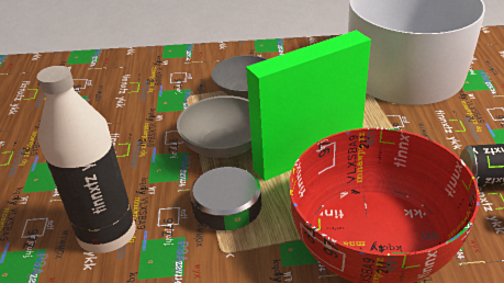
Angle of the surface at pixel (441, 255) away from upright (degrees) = 4
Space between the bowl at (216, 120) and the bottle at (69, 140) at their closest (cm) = 11.4
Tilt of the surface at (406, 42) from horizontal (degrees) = 90
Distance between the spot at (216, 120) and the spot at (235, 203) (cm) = 20.3
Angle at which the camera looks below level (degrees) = 38
